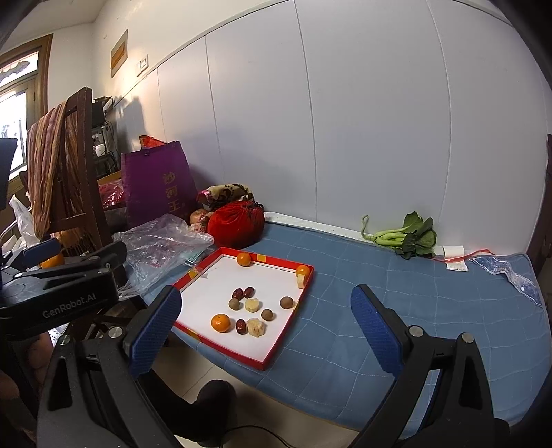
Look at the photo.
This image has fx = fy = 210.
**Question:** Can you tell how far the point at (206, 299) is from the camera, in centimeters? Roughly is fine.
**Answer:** 43 cm

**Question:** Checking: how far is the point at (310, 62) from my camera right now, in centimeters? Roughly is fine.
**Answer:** 45 cm

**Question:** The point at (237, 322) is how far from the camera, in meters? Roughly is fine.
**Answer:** 0.35 m

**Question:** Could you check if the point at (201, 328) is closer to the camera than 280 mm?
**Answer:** Nope

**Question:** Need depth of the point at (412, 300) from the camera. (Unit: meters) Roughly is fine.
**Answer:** 0.35 m

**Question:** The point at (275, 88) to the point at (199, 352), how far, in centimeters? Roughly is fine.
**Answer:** 70 cm

